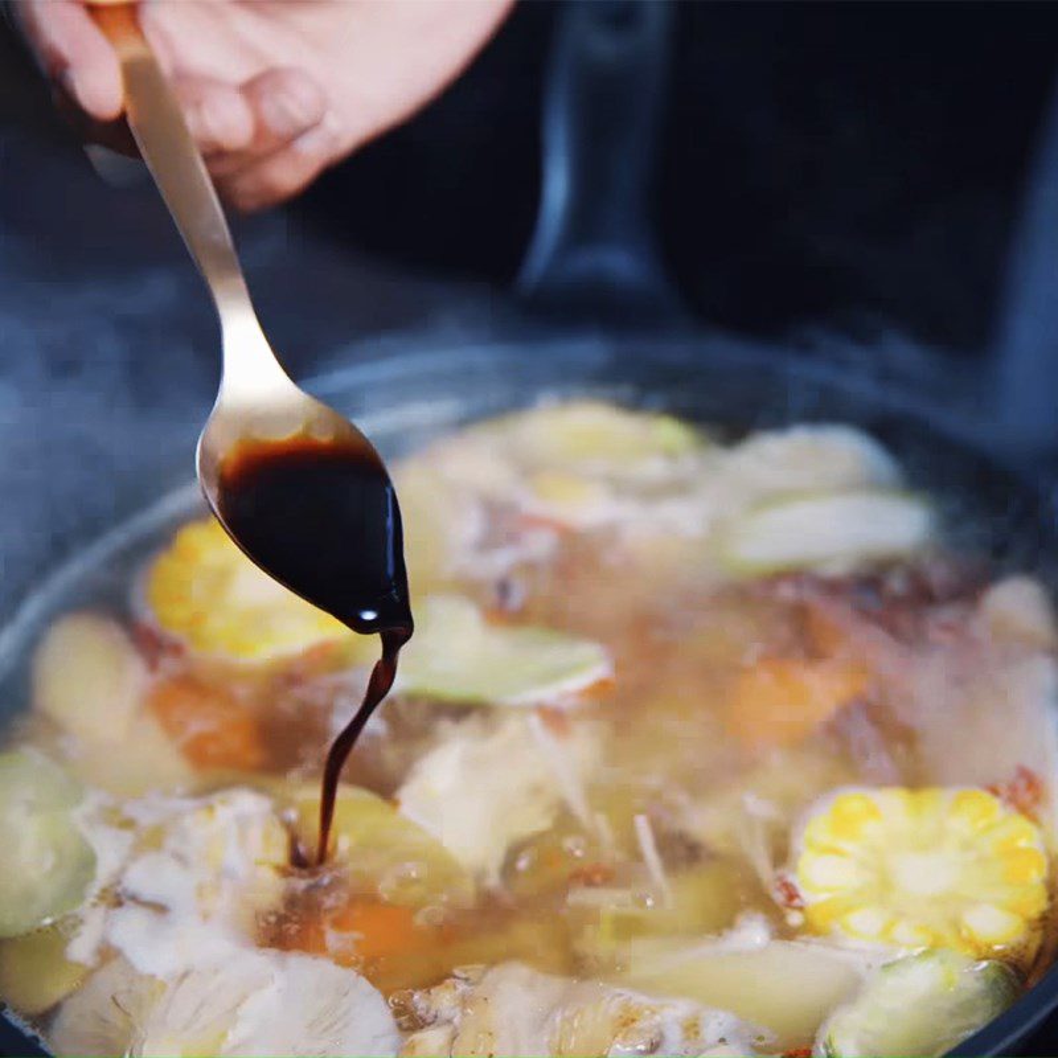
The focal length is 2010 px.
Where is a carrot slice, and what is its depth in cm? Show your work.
Location: (364, 933)
Opposite edges: (290, 938), (437, 931)
Span in the image = sqrt((437 - 290)^2 + (938 - 931)^2) = 147 px
True span: about 2.8 cm
Distance = focal length * true span / span in the image = 2010 * 2.8 / 147 = 38.3 cm
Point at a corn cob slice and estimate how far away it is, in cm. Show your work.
Location: (923, 869)
Opposite edges: (799, 853), (1045, 888)
Span in the image = sqrt((1045 - 799)^2 + (888 - 853)^2) = 248 px
True span: about 4.9 cm
Distance = focal length * true span / span in the image = 2010 * 4.9 / 248 = 39.7 cm
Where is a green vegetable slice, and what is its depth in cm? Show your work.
Location: (825, 532)
Opposite edges: (720, 545), (931, 516)
Span in the image = sqrt((931 - 720)^2 + (545 - 516)^2) = 213 px
True span: about 5.2 cm
Distance = focal length * true span / span in the image = 2010 * 5.2 / 213 = 49.1 cm
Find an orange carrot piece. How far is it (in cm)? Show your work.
Location: (790, 698)
Opposite edges: (725, 718), (866, 673)
Span in the image = sqrt((866 - 725)^2 + (718 - 673)^2) = 148 px
True span: about 3.2 cm
Distance = focal length * true span / span in the image = 2010 * 3.2 / 148 = 43.5 cm
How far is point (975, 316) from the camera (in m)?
0.601
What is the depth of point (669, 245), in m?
0.640
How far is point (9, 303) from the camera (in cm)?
50.7
